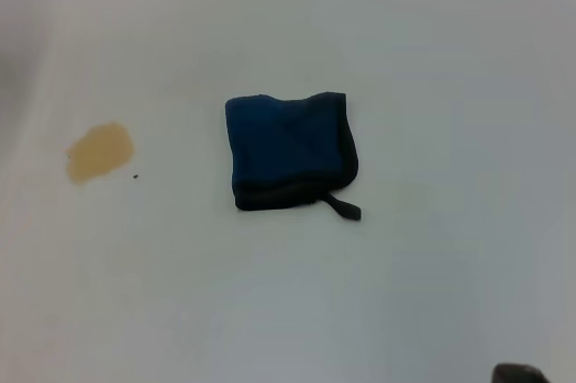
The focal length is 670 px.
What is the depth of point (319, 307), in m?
0.51
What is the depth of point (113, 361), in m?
0.49
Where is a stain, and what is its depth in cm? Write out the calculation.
Pixel: (106, 148)
Edge pixels: (67, 163), (130, 139)
Apparent span = √((130 - 67)² + (163 - 139)²) = 67 px
True span ≈ 5.8 cm
Depth = focal length × true span / apparent span = 670 × 5.8 / 67 = 58.0 cm
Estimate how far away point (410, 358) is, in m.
0.48
